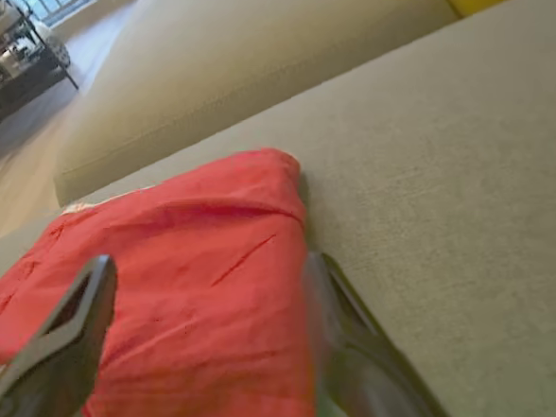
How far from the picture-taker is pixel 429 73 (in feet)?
1.016

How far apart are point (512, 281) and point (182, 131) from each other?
0.453 m

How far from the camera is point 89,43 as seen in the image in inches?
120.19

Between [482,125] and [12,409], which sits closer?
[12,409]

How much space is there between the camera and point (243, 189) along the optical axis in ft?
0.709

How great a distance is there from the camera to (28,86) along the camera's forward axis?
263.6 centimetres

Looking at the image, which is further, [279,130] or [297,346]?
[279,130]

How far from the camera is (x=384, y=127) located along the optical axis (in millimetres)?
284

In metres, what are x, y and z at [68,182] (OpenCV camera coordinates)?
(-0.287, -0.036, 0.609)

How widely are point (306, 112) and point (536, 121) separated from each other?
0.146 meters

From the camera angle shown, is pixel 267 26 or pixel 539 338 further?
pixel 267 26

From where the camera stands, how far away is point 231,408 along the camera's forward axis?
0.152m

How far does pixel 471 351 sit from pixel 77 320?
137 mm

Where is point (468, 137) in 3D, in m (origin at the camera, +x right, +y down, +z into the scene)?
(0.092, -0.034, 0.247)

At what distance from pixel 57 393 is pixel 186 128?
1.708ft

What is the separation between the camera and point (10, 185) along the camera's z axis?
1.706 meters

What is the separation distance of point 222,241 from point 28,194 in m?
1.615

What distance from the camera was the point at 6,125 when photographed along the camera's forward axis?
2.508 m

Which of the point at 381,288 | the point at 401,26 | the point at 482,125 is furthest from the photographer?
the point at 401,26

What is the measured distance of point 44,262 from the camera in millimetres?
219

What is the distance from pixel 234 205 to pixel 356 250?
5.9 centimetres

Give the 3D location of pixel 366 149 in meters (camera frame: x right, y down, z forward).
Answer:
(0.048, -0.032, 0.272)

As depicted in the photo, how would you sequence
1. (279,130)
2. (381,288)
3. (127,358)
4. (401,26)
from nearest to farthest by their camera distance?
1. (127,358)
2. (381,288)
3. (279,130)
4. (401,26)
